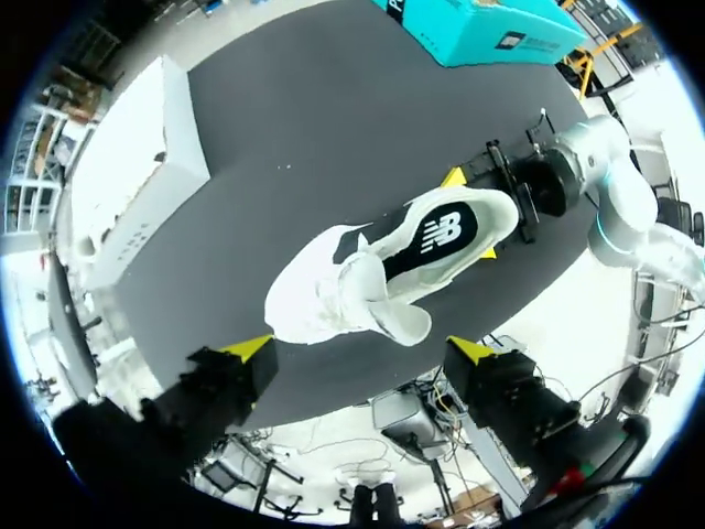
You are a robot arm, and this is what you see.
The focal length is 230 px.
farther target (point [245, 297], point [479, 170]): point [245, 297]
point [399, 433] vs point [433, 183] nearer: point [433, 183]
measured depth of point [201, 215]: 0.286 m
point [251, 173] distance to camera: 0.282 m
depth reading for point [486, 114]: 0.271 m
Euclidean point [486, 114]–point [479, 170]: 0.142 m
